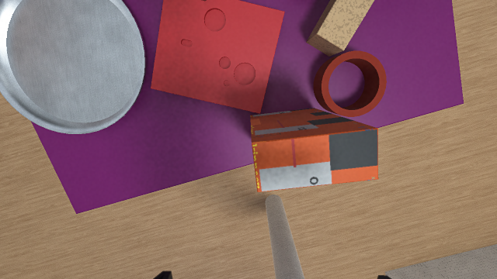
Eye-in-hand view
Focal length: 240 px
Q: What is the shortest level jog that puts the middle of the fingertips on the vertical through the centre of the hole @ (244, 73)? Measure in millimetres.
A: ~118 mm
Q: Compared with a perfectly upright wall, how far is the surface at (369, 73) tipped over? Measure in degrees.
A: ~0 deg
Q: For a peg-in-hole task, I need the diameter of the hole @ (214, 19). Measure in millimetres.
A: ~32 mm
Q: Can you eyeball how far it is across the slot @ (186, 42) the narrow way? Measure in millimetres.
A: ~9 mm
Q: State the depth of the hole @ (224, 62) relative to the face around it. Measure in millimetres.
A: ~6 mm
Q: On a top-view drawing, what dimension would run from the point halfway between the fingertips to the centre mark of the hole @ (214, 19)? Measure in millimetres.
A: ~202 mm
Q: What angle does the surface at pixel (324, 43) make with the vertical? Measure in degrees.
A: ~1 deg
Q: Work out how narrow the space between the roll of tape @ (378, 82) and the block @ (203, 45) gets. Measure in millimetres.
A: ~77 mm
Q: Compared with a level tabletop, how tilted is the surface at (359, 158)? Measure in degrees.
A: ~0 deg
